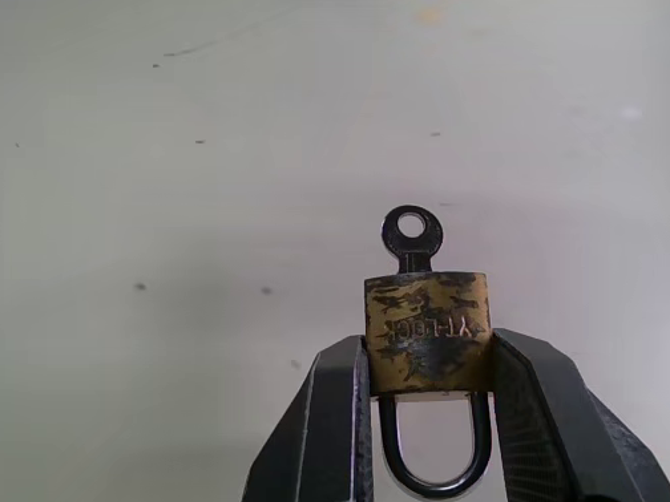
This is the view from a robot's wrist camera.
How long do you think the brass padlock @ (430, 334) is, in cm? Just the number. 5.5
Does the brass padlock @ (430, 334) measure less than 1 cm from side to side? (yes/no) no
